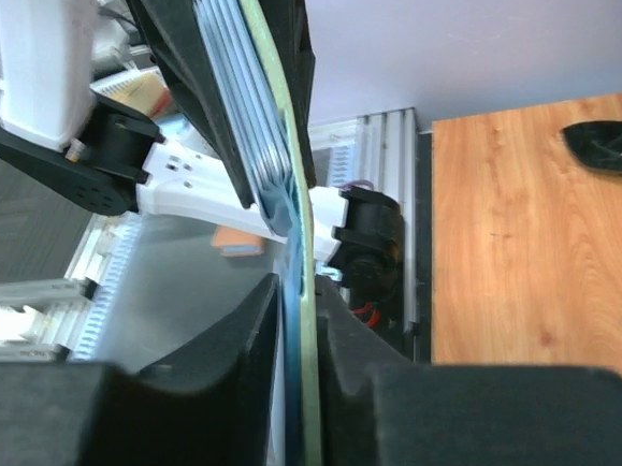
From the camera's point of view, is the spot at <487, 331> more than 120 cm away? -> No.
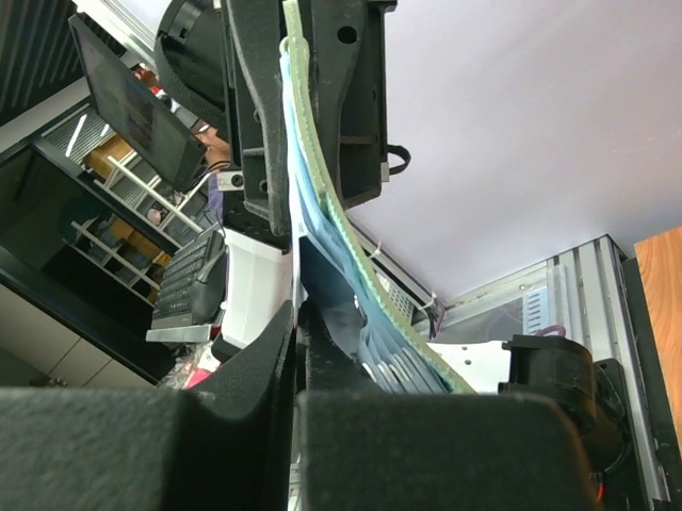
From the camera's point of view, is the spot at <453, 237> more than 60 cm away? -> Yes.
